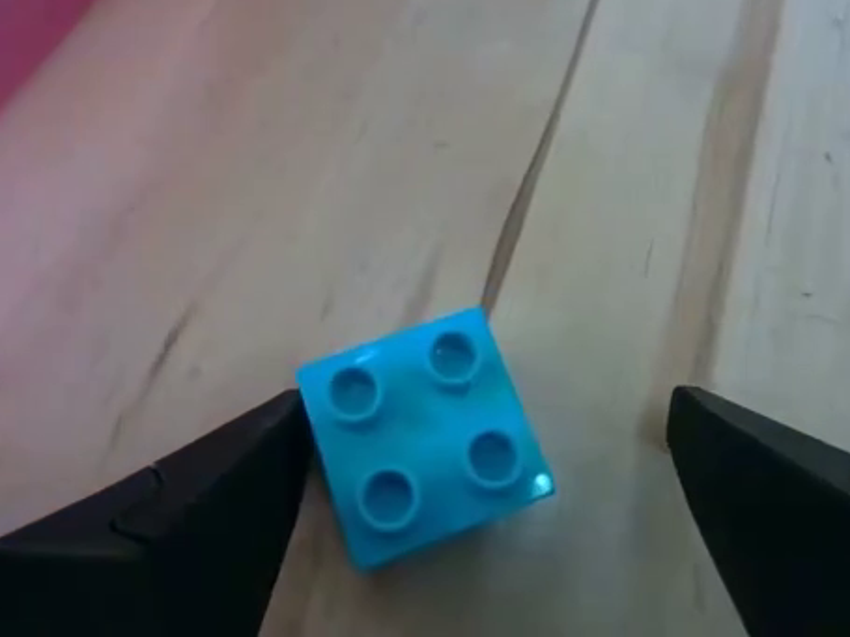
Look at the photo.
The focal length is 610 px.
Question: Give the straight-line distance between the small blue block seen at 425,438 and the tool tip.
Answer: 2.4 centimetres

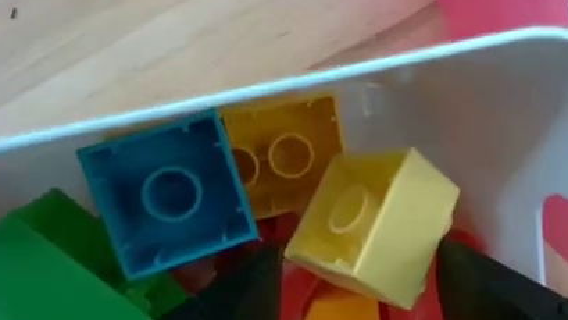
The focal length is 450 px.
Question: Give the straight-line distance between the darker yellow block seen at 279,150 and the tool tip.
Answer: 4.0 centimetres

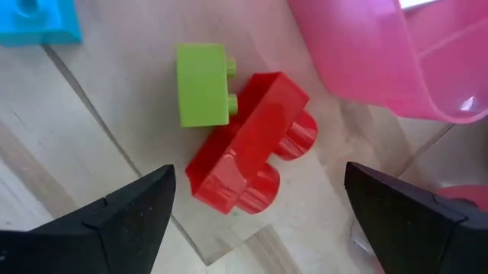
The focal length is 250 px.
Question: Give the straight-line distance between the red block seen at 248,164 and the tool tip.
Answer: 1.1 centimetres

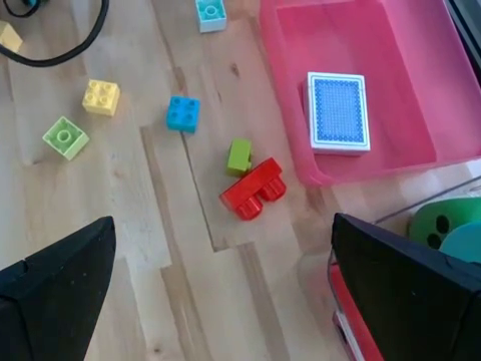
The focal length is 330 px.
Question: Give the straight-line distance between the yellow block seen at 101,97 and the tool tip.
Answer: 29.1 centimetres

